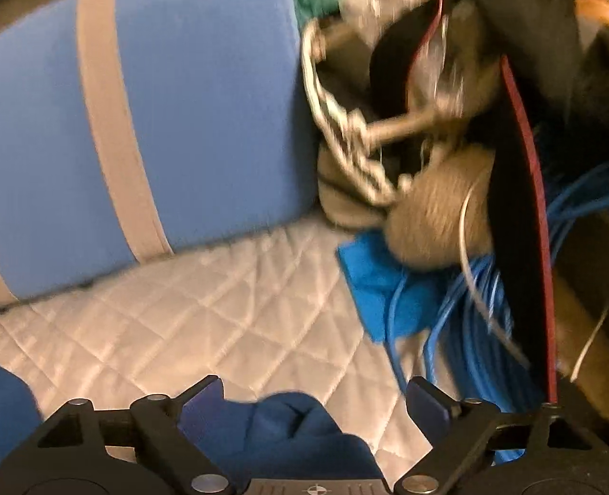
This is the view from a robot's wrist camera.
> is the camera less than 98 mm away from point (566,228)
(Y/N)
N.
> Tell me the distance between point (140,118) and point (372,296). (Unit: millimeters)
254
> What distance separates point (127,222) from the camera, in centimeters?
32.2
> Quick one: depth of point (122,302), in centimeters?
28.0
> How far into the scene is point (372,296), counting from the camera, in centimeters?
25.7
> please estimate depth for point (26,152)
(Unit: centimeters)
26.7
